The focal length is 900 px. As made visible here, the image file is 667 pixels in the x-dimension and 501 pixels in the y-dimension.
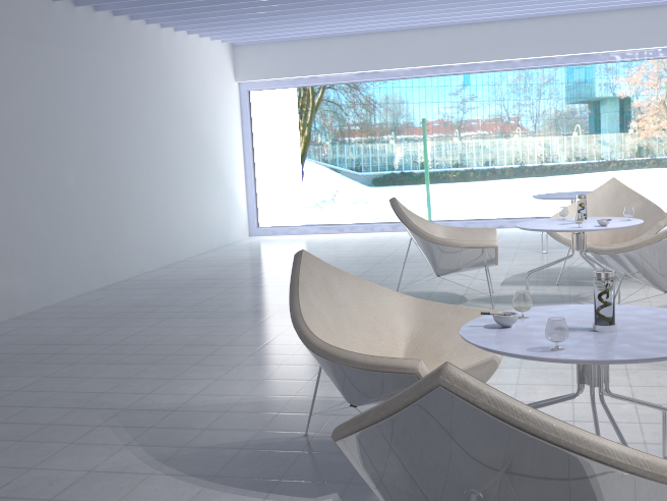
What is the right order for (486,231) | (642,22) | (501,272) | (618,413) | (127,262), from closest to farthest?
1. (618,413)
2. (486,231)
3. (501,272)
4. (127,262)
5. (642,22)

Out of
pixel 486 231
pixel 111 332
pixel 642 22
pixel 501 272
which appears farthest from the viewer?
pixel 642 22

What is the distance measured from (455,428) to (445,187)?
1134cm

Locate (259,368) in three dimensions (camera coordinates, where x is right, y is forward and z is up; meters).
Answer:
(-0.39, 4.79, -0.63)

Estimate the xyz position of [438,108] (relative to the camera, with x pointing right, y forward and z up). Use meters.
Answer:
(1.47, 12.74, 1.99)

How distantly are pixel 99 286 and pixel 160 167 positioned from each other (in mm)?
1786

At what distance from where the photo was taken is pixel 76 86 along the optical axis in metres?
7.77

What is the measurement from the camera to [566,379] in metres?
4.26

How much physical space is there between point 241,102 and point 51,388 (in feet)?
25.0

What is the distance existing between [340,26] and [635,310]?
25.7 feet

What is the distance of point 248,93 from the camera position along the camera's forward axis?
38.4 feet

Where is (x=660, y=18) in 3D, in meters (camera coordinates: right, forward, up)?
(3.65, 10.26, 2.58)

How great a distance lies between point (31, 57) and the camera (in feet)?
23.3

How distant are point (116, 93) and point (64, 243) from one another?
1730 millimetres

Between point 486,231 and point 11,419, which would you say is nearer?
point 11,419

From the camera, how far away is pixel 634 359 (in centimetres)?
247

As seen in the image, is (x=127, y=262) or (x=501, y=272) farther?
(x=127, y=262)

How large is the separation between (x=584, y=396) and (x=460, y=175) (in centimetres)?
900

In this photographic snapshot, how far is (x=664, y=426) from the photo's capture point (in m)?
3.11

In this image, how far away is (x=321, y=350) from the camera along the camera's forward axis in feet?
9.91

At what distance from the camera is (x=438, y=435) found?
1696 mm

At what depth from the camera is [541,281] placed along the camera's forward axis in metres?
7.06

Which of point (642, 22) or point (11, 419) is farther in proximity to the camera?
point (642, 22)
